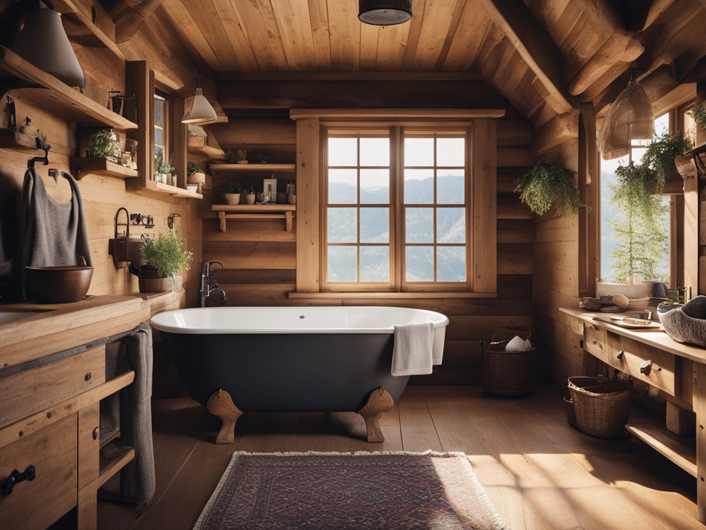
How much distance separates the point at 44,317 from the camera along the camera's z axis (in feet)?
6.18

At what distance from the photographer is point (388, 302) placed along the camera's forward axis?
15.7 ft

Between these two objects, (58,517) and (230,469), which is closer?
(58,517)

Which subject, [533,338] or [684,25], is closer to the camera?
[684,25]

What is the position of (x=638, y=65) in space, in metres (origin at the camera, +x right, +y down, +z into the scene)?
(1.63, -1.14, 3.21)

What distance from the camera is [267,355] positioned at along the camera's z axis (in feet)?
10.9

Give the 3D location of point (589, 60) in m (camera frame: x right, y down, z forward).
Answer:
(1.46, -1.26, 3.46)

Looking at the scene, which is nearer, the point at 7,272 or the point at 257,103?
the point at 7,272

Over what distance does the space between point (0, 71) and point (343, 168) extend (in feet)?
10.1

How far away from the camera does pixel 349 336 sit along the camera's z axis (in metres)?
3.32

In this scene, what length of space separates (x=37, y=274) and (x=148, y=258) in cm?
136

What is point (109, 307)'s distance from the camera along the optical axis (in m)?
2.31

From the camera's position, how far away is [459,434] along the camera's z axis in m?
3.48

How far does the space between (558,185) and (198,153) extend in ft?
9.23

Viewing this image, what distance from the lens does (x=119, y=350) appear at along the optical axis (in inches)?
96.4

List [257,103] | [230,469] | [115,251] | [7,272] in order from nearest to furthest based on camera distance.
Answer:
[7,272]
[230,469]
[115,251]
[257,103]

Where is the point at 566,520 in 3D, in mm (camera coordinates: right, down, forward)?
(914, 1090, 2402)

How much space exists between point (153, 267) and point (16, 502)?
209 cm

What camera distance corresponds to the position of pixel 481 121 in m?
4.79

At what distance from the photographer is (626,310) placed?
3.44m

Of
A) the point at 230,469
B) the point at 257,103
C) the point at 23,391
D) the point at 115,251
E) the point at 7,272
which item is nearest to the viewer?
the point at 23,391

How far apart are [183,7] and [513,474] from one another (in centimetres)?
352

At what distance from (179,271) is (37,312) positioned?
6.72 feet
